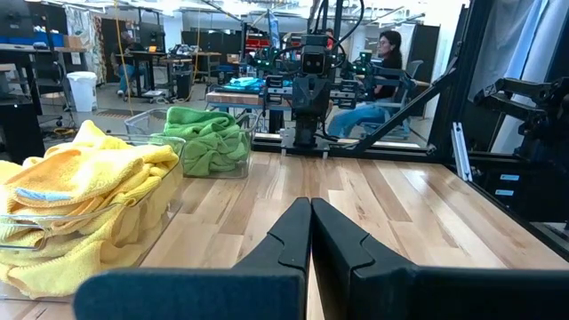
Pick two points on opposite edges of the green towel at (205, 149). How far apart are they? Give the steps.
Physical size ~ 13.4 cm
Endpoints: (202, 175), (210, 112)
Size in pixels = sqrt((210 - 202)**2 + (175 - 112)**2) = 64 px
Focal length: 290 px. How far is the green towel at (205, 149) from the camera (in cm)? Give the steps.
Depth = focal length * physical size / size in pixels = 290 * 13.4 / 64 = 60.7 cm
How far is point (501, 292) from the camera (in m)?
0.04
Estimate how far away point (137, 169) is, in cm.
32.5
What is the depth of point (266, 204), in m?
0.51
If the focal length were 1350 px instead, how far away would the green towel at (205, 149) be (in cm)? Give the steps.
Depth = focal length * physical size / size in pixels = 1350 * 13.4 / 64 = 282.7 cm
